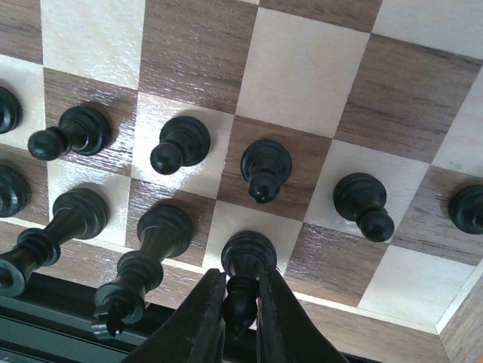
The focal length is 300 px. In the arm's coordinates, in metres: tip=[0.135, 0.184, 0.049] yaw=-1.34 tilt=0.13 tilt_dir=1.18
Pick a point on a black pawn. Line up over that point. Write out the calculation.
Black pawn: pixel (359, 194)
Spot straight below the gripper: (245, 285)
Error right in the image ≈ 0.033 m
Error up in the image ≈ 0.031 m
Image right, in the arm's axes = (cos(yaw), sin(yaw)) = (cos(-1.34), sin(-1.34)) = (0.229, -0.973)
Image up, in the arm's axes = (-sin(yaw), cos(yaw)) = (0.973, 0.229)
Move = error right × image right + error up × image up = 0.033 × (0.229, -0.973) + 0.031 × (0.973, 0.229) = (0.038, -0.025) m
Target = tip + move = (0.135, 0.184) + (0.038, -0.025) = (0.173, 0.159) m
Distance to move = √(0.038² + (-0.025)²) = 0.045 m
Lined up before the move (within 0.02 m)? 0.045 ≥ 0.02, so no
